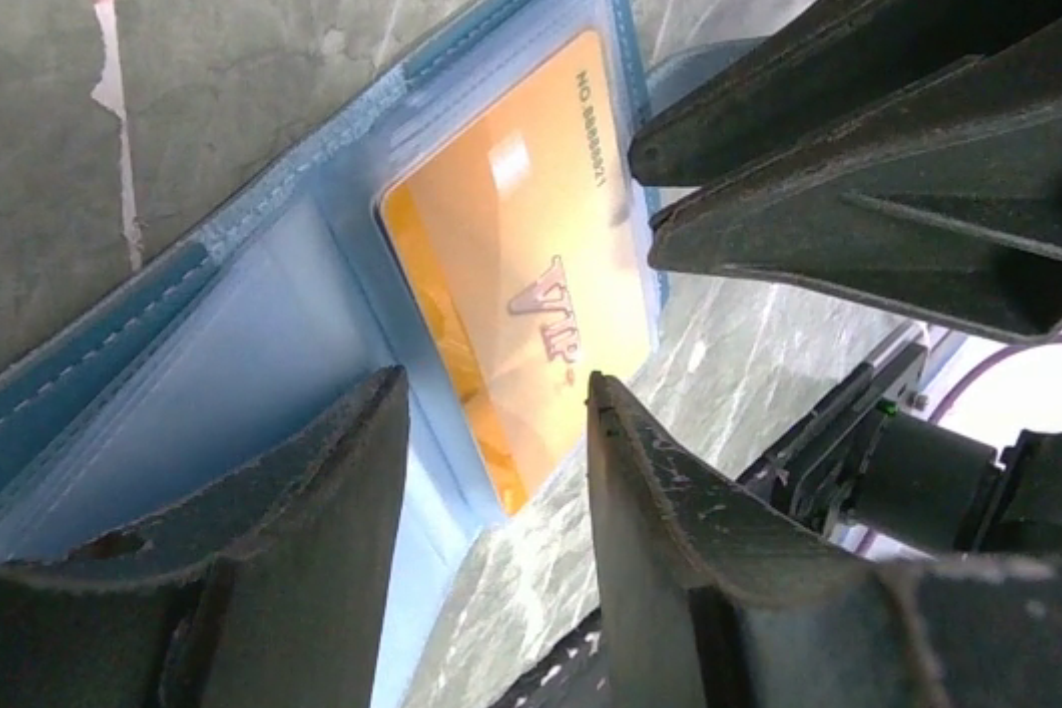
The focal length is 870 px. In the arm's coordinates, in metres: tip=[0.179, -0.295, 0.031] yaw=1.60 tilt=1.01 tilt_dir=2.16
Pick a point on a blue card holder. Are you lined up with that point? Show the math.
Blue card holder: pixel (229, 341)
Going straight down, the gripper lands at: (450, 369)
Error right in the picture ≈ -0.039 m
Error up in the picture ≈ 0.020 m
Picture right, in the arm's axes = (cos(yaw), sin(yaw)) = (cos(1.60), sin(1.60)) = (-0.029, 1.000)
Picture up, in the arm's axes = (-sin(yaw), cos(yaw)) = (-1.000, -0.029)
Move = error right × picture right + error up × picture up = -0.039 × (-0.029, 1.000) + 0.020 × (-1.000, -0.029) = (-0.019, -0.040) m
New position = tip + move = (0.179, -0.295) + (-0.019, -0.040) = (0.160, -0.335) m
Length of the move = √((-0.019)² + (-0.040)²) = 0.044 m
Lined up (within 0.02 m)? 0.044 ≥ 0.02, so no
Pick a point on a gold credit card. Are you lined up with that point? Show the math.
Gold credit card: pixel (505, 219)
Going straight down, the gripper lands at: (450, 369)
Error right in the picture ≈ 0.014 m
Error up in the picture ≈ 0.025 m
Picture right, in the arm's axes = (cos(yaw), sin(yaw)) = (cos(1.60), sin(1.60)) = (-0.029, 1.000)
Picture up, in the arm's axes = (-sin(yaw), cos(yaw)) = (-1.000, -0.029)
Move = error right × picture right + error up × picture up = 0.014 × (-0.029, 1.000) + 0.025 × (-1.000, -0.029) = (-0.025, 0.013) m
New position = tip + move = (0.179, -0.295) + (-0.025, 0.013) = (0.154, -0.282) m
Length of the move = √((-0.025)² + 0.013²) = 0.028 m
Lined up (within 0.02 m)? 0.028 ≥ 0.02, so no
